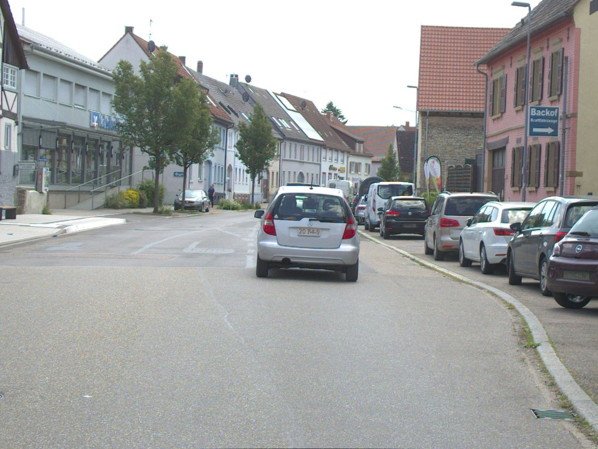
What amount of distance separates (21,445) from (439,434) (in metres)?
2.66

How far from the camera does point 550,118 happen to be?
4169 cm

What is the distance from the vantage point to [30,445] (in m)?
7.61

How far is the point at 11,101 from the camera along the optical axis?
48448 mm

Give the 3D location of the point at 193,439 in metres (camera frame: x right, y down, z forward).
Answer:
(-0.65, 1.32, 7.94)

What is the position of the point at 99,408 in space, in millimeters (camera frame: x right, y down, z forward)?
(-1376, 1259, 8831)

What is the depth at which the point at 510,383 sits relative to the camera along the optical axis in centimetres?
1067

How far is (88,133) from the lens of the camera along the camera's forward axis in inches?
2849

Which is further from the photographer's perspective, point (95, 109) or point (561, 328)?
point (95, 109)

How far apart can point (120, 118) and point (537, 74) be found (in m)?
36.9

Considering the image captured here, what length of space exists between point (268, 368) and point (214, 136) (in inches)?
2628

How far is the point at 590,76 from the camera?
41203 mm

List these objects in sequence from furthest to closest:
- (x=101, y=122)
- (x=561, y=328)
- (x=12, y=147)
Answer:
(x=101, y=122) > (x=12, y=147) > (x=561, y=328)

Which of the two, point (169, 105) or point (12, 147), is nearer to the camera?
point (12, 147)

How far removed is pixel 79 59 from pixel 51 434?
62.5m

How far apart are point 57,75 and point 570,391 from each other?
5962 cm

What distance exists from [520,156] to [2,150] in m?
20.3

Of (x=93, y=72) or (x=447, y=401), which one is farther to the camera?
(x=93, y=72)

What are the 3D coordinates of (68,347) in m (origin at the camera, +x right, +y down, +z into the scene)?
(-2.18, 1.16, 12.08)

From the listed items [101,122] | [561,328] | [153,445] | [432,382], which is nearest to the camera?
[153,445]

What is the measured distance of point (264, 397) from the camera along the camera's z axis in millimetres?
9563

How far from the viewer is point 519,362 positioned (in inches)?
480

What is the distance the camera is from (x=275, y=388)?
394 inches
